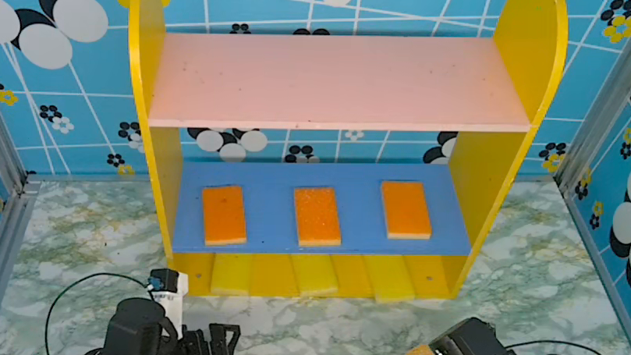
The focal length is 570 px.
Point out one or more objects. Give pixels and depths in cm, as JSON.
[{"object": "yellow sponge", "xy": [232, 274], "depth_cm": 104.6}]
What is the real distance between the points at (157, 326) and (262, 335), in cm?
36.5
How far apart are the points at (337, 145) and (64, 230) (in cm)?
58.7
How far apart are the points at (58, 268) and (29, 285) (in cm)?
6.1
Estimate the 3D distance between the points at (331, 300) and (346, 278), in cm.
5.1
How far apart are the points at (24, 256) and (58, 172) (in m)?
0.235
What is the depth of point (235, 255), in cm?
106.0
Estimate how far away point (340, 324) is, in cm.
101.8
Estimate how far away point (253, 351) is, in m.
0.985
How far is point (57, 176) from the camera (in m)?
1.264
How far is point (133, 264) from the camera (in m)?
1.098
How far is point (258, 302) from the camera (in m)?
1.037
